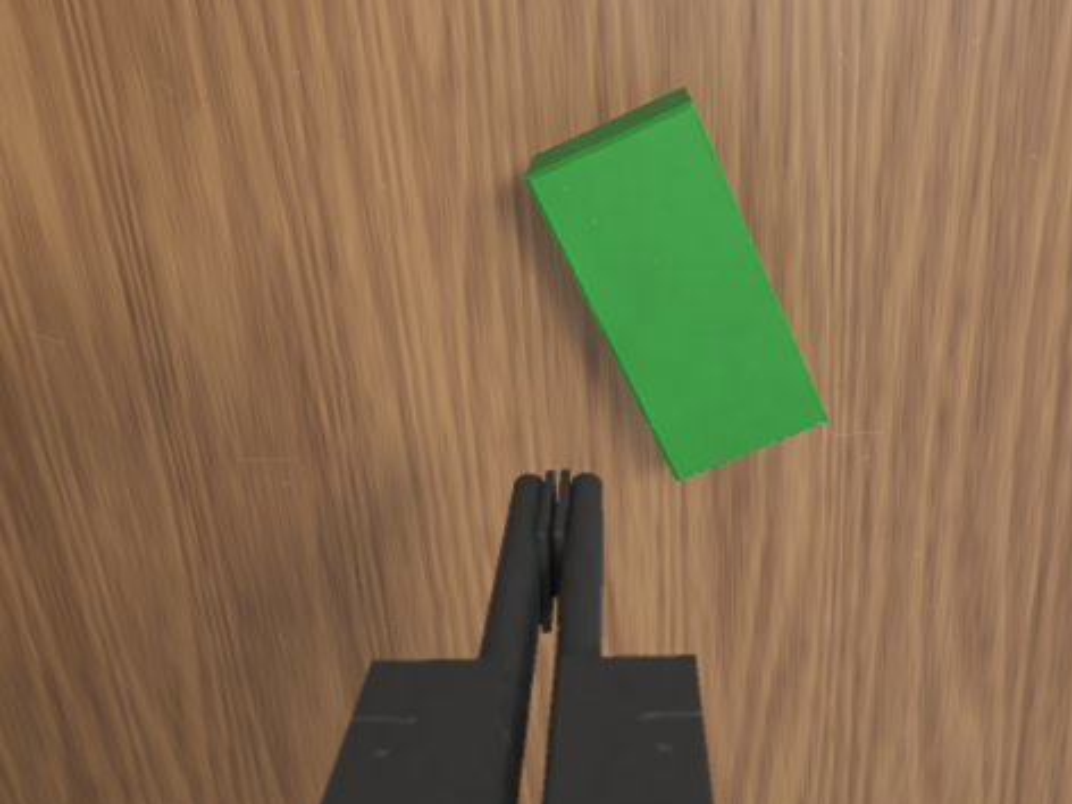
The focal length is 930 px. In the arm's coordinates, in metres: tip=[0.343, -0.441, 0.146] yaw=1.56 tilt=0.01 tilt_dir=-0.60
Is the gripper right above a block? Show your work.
Block: at (675, 285)
Going straight down, the gripper lands at: (587, 277)
Gap right in the image ≈ 0.024 m
Gap up in the image ≈ 0.008 m
Image right, in the arm's axes = (cos(yaw), sin(yaw)) = (cos(1.56), sin(1.56)) = (0.011, 1.000)
Image up, in the arm's axes = (-sin(yaw), cos(yaw)) = (-1.000, 0.011)
Move = gap right × image right + gap up × image up = 0.024 × (0.011, 1.000) + 0.008 × (-1.000, 0.011) = (-0.008, 0.024) m
New position = tip + move = (0.343, -0.441) + (-0.008, 0.024) = (0.335, -0.417) m
Distance to move = √((-0.008)² + 0.024²) = 0.025 m
Lined up (within 0.02 m)? 0.025 ≥ 0.02, so no
